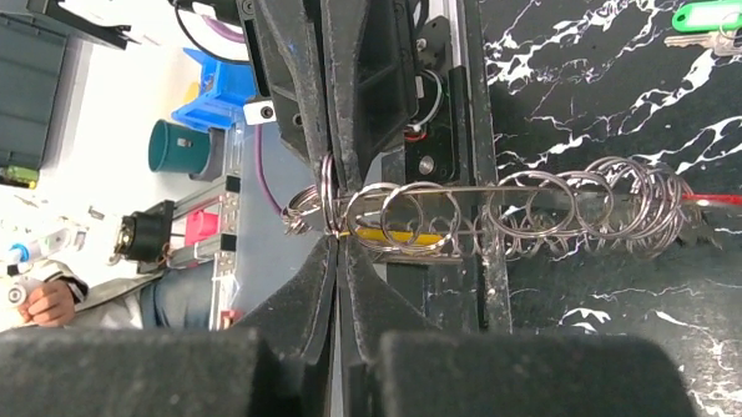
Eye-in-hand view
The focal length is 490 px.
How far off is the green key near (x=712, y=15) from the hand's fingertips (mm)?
The green key near (x=712, y=15) is 358mm away.
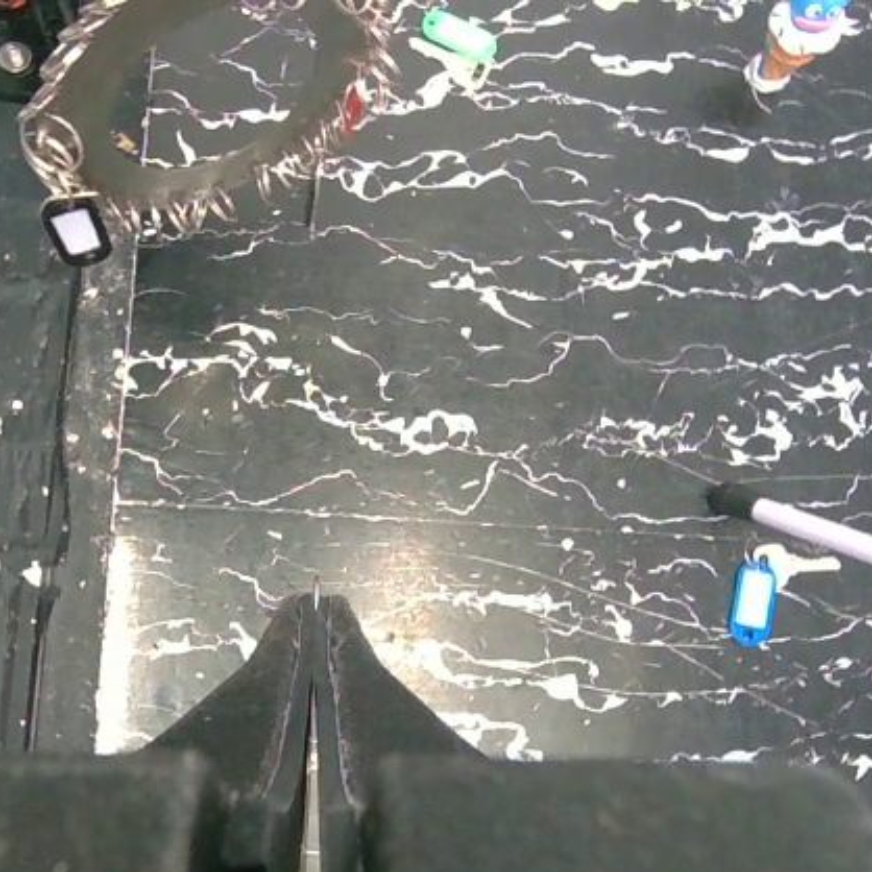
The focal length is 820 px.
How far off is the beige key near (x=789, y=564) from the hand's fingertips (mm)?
The beige key near (x=789, y=564) is 421mm away.
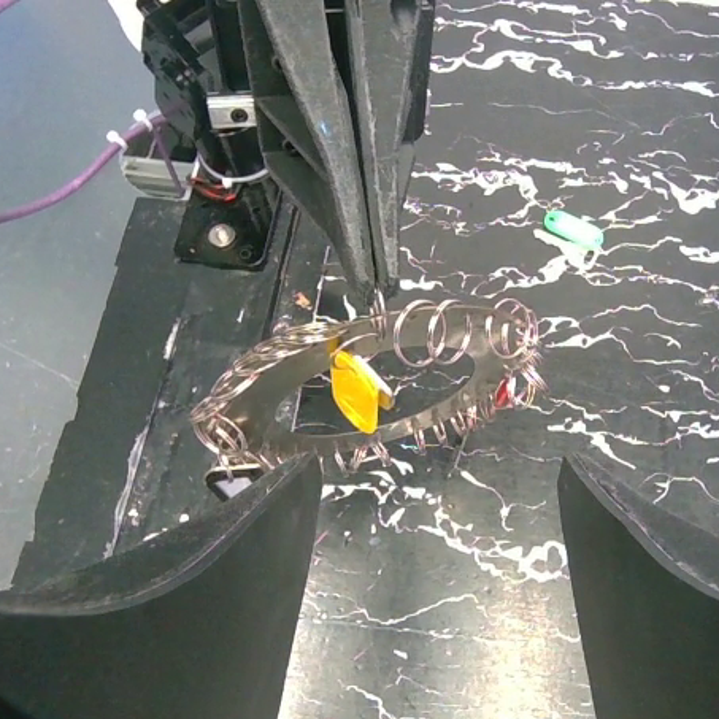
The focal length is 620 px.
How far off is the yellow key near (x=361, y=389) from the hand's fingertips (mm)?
The yellow key near (x=361, y=389) is 68mm away.
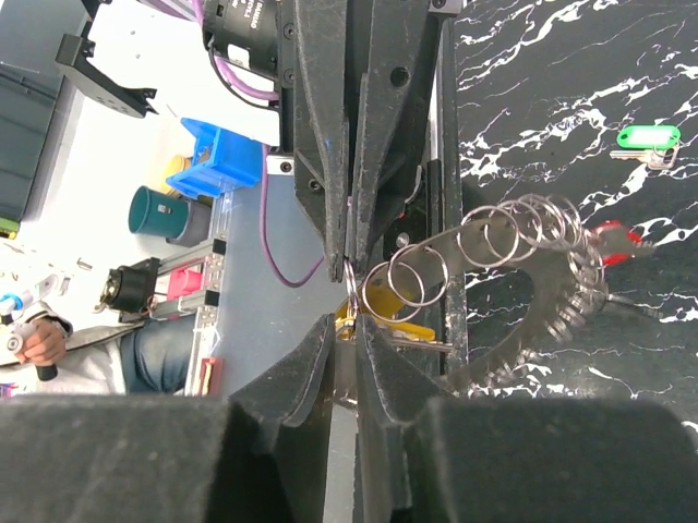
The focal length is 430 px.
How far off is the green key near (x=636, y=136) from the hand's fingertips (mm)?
The green key near (x=636, y=136) is 384mm away.
